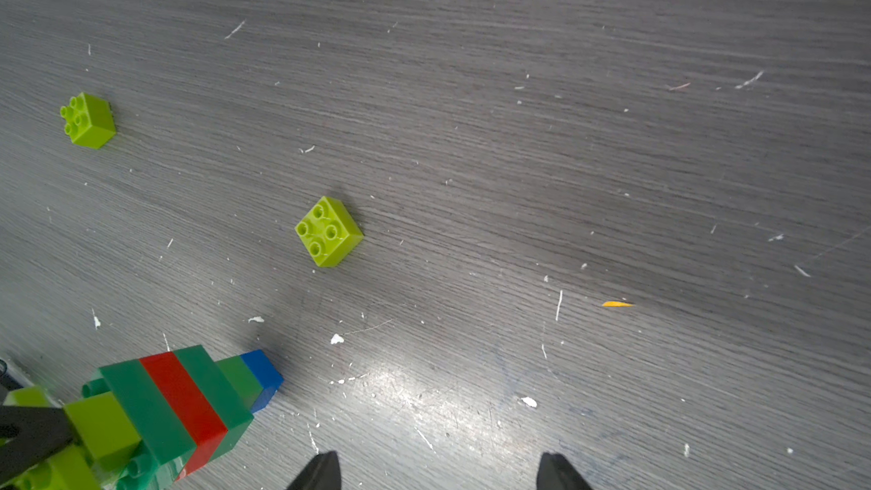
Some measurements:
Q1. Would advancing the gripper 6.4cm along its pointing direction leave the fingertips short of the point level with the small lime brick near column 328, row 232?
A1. yes

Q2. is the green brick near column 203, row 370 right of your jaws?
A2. no

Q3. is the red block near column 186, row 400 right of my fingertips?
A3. no

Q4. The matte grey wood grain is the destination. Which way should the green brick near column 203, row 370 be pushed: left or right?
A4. right

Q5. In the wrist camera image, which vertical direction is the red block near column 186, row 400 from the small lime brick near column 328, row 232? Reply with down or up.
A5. down

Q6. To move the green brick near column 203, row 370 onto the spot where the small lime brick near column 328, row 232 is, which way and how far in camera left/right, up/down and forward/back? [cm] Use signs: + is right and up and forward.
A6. [7.7, 8.3, 0.9]

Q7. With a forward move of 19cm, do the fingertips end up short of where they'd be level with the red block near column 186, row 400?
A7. no

